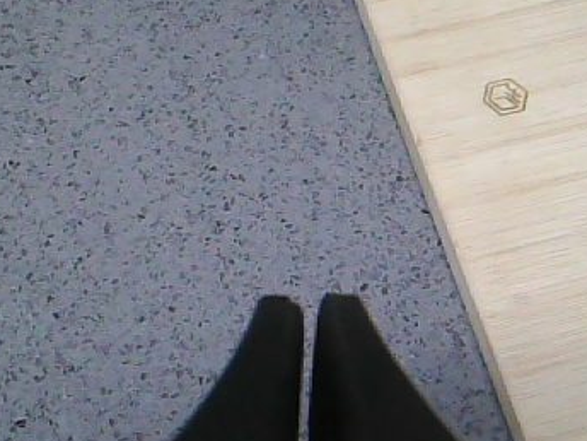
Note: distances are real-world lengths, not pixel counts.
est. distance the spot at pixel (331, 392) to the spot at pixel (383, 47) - 26.1 centimeters
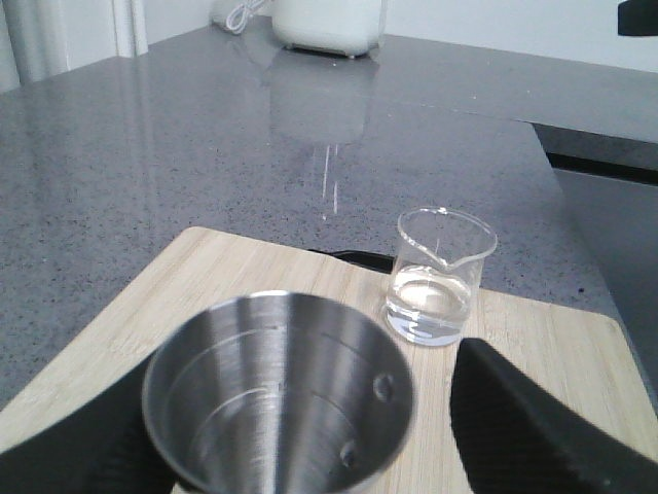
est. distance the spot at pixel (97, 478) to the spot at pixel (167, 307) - 21.5 centimeters
